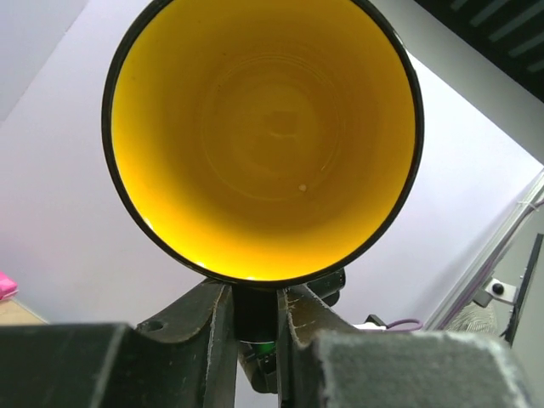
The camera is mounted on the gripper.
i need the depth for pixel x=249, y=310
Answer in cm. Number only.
11.4
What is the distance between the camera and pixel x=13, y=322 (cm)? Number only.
63.1
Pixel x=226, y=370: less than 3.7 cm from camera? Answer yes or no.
no
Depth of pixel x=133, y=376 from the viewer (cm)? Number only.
3.9
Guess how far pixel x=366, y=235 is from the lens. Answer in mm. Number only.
98
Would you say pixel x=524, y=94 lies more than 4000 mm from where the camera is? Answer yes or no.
no
